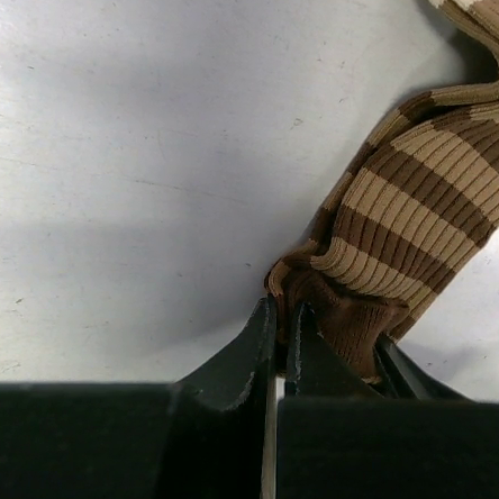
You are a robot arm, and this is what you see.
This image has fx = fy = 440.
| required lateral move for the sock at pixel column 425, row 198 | right |
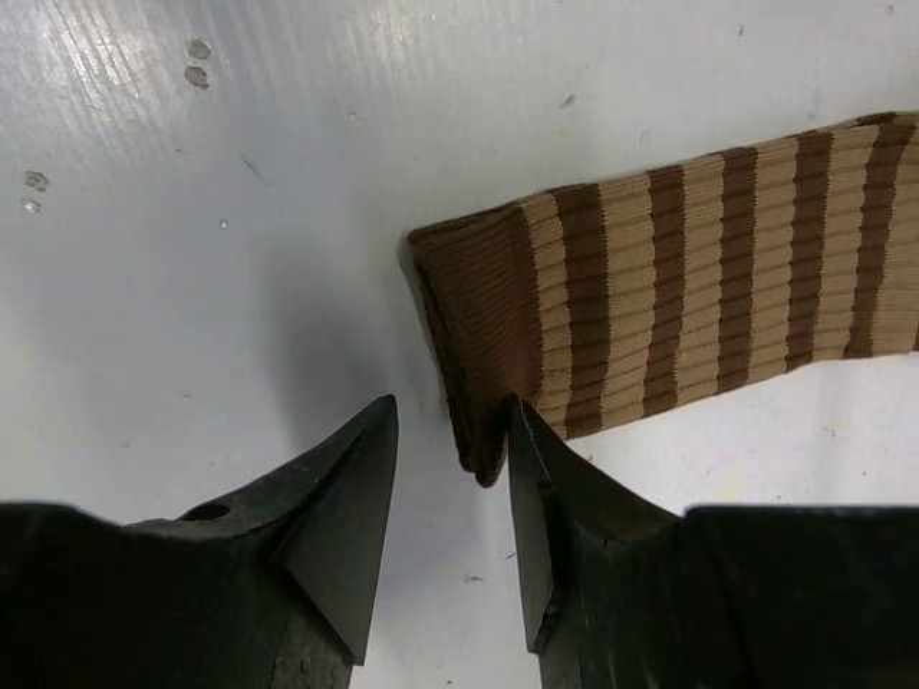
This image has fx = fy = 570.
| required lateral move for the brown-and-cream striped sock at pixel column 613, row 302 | right |
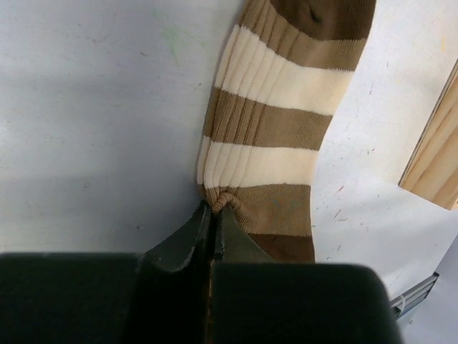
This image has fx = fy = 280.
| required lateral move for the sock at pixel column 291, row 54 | right |
